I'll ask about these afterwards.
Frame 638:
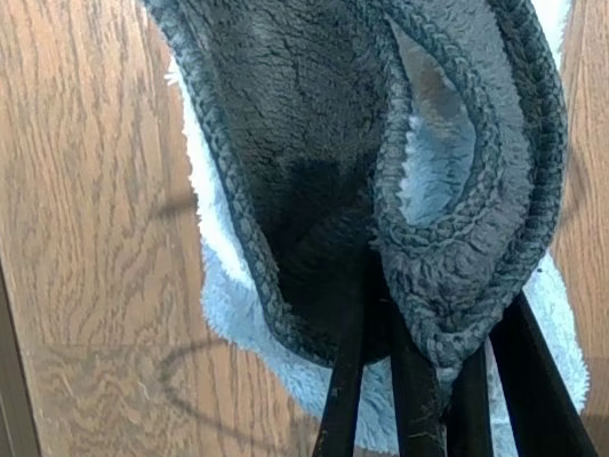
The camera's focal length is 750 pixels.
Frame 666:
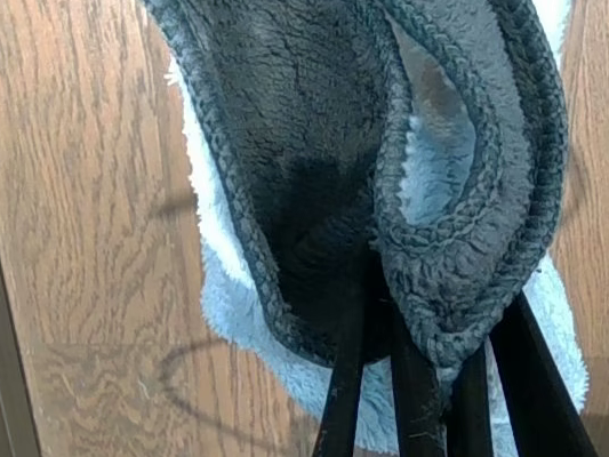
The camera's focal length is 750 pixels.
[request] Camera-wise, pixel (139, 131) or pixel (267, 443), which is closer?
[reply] It's pixel (139, 131).
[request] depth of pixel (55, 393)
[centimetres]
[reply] Somewhere near 56.0cm.
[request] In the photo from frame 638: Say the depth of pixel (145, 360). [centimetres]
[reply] Looks like 54.1cm.
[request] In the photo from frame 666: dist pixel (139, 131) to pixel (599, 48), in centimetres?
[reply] Estimated: 28.4cm.
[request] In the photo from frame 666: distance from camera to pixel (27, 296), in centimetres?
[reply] Estimated at 53.2cm.
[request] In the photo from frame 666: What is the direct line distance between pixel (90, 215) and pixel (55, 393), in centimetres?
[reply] ~14.8cm
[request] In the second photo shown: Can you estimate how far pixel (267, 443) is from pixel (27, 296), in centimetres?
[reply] approx 20.1cm
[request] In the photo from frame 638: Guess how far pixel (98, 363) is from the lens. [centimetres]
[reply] It's roughly 54.7cm from the lens.
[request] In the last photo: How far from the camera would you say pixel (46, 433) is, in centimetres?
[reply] 57.4cm from the camera.
